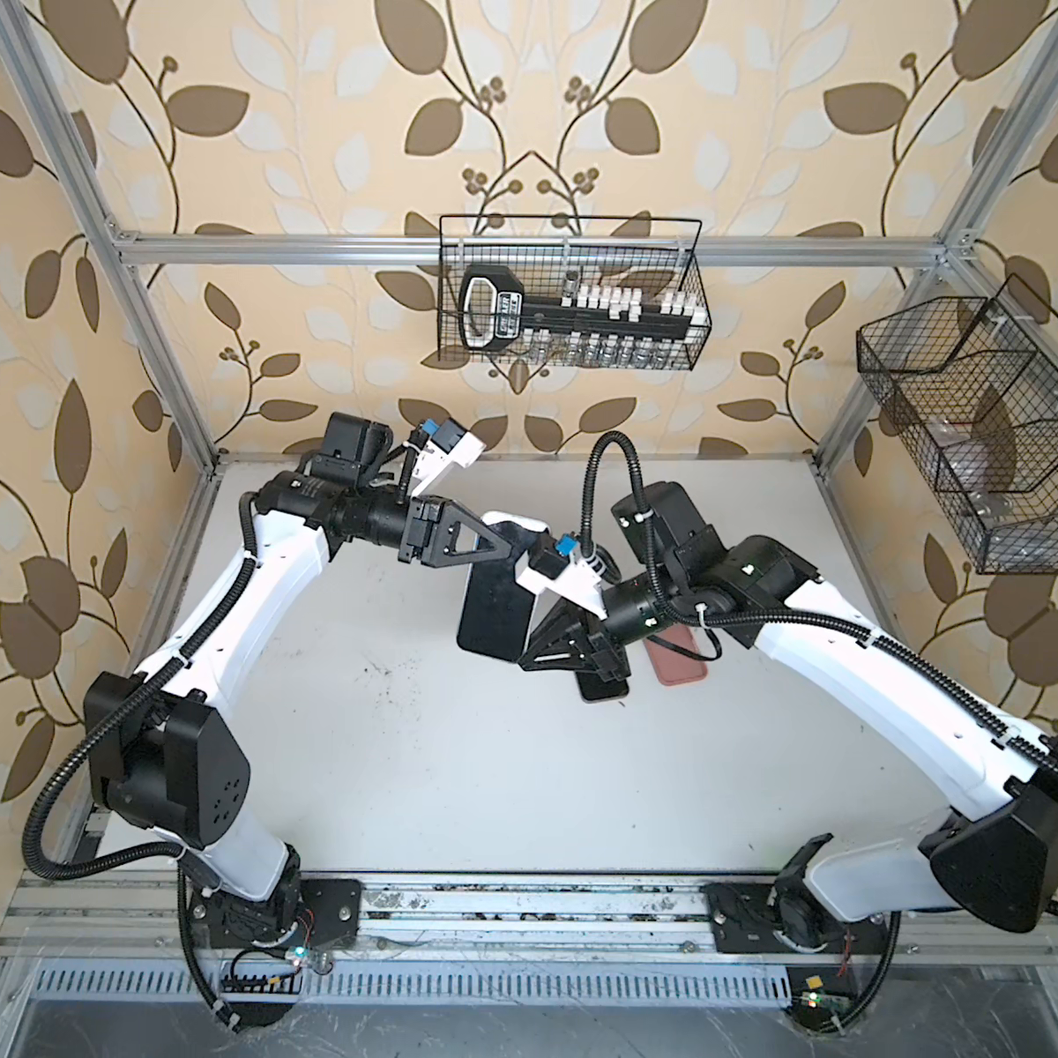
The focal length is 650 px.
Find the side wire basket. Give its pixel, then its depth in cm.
(959, 383), 87.9 cm
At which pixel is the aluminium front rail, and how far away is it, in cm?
(626, 930), 74.8 cm
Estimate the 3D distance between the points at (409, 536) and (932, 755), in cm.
43.8
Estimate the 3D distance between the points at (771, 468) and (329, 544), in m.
0.937
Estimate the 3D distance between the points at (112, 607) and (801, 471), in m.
1.203
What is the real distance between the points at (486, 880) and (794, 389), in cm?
93.0
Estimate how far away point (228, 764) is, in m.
0.469
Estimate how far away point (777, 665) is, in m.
0.513
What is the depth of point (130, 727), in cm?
47.7
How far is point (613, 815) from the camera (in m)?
0.908
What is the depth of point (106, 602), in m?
0.959
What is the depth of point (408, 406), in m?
1.177
